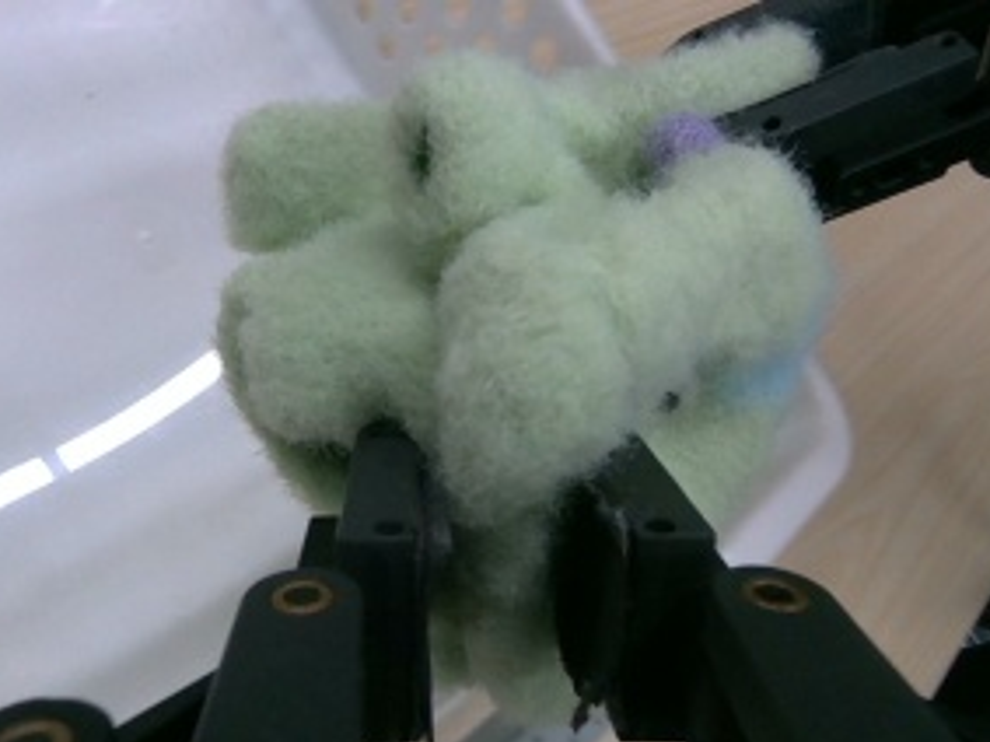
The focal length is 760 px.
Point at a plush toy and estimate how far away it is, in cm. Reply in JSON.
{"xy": [529, 285], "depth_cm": 7.6}
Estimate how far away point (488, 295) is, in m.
0.08
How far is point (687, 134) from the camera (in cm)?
11.5
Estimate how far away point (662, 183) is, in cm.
10.6
